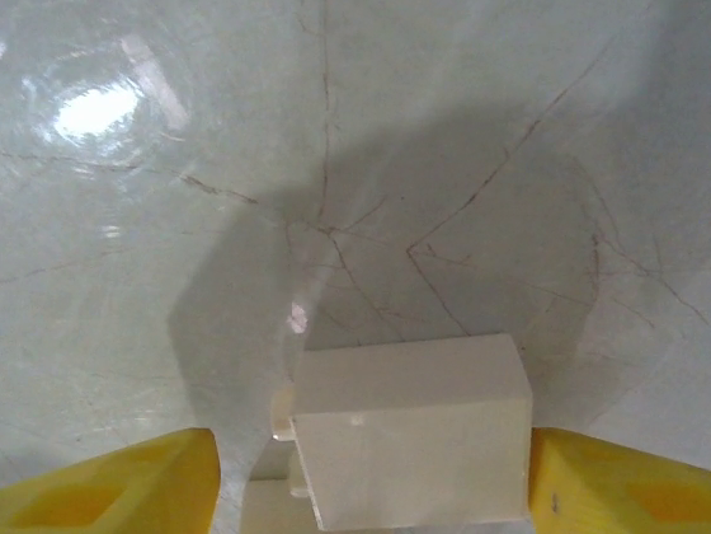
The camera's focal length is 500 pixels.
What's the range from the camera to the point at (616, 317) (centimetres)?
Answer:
About 8.6 centimetres.
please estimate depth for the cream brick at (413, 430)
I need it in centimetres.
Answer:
About 7.8 centimetres.
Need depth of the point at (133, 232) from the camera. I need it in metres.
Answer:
About 0.081 metres.
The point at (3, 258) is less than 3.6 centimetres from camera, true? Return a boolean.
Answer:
False
